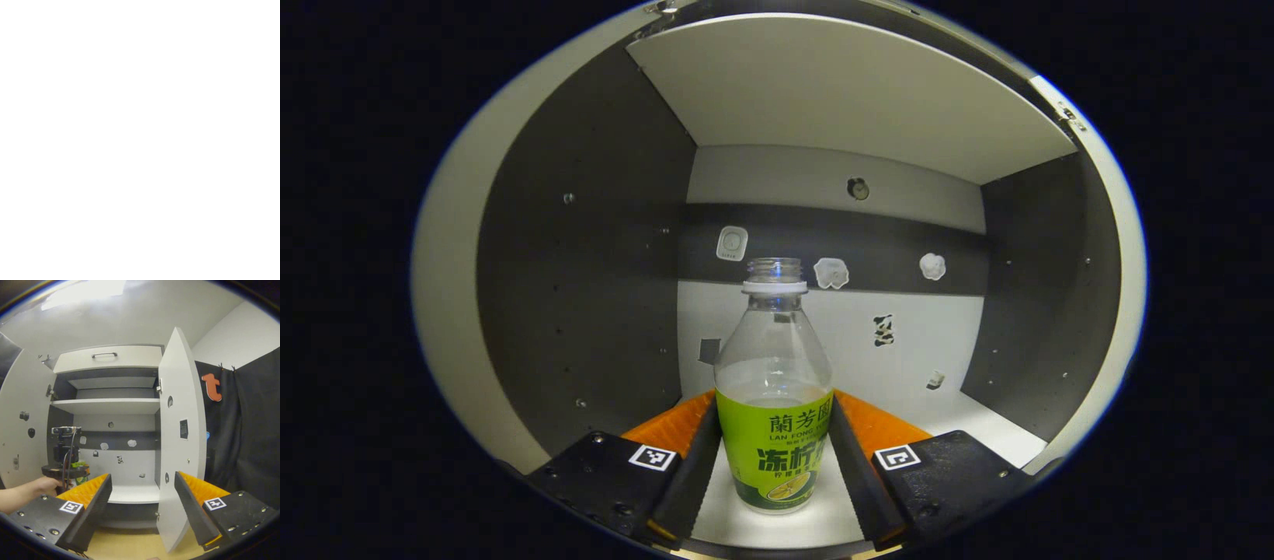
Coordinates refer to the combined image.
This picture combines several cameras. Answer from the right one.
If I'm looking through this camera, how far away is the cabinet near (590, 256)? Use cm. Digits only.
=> 13.9
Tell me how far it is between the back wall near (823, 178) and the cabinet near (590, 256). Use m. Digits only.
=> 0.291
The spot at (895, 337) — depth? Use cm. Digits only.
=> 31.0
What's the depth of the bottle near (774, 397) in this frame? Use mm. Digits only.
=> 102
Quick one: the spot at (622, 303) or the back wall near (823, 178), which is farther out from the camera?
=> back wall near (823, 178)
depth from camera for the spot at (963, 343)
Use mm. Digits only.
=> 307
